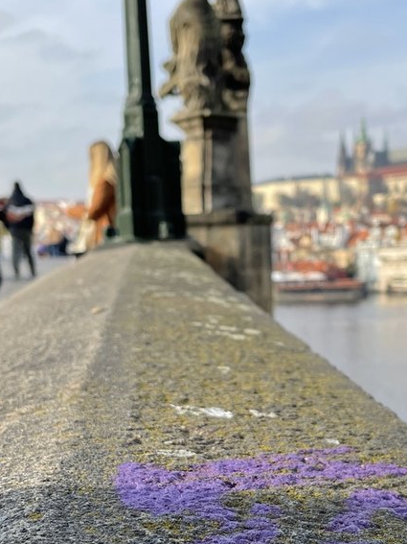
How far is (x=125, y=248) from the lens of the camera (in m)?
9.01

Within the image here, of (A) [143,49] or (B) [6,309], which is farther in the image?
(A) [143,49]

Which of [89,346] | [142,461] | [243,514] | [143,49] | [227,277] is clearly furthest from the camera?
[227,277]

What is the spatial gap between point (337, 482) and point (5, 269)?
21254 mm

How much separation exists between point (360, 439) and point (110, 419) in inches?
21.7

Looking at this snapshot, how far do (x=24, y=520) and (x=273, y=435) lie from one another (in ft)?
2.68

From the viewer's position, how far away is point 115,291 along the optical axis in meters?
5.43

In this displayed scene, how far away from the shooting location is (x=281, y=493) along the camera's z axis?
187 centimetres

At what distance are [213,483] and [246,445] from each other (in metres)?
0.34

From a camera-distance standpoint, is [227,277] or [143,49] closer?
[143,49]

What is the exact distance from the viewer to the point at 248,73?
12.5 meters

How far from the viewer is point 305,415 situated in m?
2.62

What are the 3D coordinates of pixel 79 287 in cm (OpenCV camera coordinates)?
(-69, 9, 626)

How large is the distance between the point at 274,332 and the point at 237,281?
683 cm

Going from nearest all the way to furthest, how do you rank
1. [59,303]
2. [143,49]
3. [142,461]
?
[142,461] → [59,303] → [143,49]

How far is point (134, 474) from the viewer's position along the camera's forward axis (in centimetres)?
197

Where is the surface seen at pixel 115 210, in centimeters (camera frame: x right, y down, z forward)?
(-92, -64, 1196)

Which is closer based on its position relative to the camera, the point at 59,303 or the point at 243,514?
the point at 243,514

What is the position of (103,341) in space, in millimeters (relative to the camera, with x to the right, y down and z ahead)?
(-328, 228, 3718)

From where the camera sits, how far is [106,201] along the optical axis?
11900 millimetres

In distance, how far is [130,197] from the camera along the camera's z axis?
9.45 metres

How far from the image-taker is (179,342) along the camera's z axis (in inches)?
146

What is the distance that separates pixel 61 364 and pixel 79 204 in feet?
39.7
